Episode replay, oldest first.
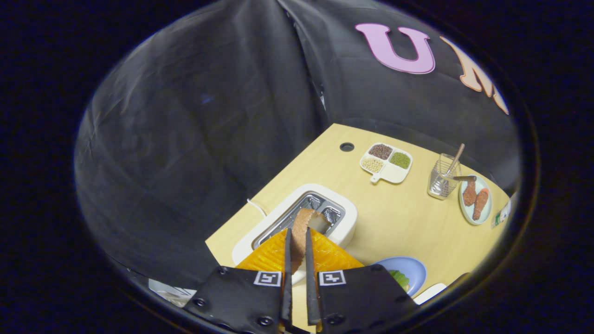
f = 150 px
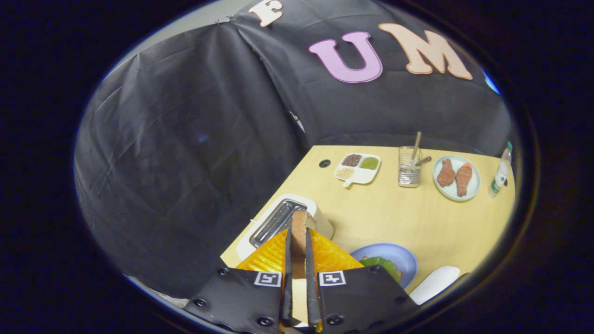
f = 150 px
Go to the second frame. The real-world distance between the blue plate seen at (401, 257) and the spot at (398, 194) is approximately 0.230 metres.
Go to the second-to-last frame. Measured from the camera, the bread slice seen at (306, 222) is 0.145 metres away.
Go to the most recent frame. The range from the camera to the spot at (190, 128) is 0.526 metres.
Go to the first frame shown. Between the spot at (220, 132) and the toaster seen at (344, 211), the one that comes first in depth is the toaster seen at (344, 211).
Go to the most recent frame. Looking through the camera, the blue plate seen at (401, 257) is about 0.246 metres away.
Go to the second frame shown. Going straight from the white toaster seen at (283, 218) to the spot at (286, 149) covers 0.654 metres.
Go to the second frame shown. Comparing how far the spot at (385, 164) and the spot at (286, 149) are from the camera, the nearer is the spot at (385, 164).
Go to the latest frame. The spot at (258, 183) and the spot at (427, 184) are 0.787 metres apart.
